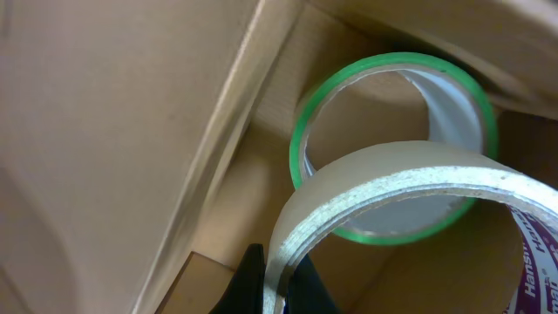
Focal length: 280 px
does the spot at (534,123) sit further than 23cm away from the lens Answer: no
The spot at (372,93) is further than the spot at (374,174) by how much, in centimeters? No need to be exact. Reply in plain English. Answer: Around 10cm, I think.
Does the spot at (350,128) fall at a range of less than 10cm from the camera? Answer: no
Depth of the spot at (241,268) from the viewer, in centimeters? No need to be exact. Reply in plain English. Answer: 7cm.
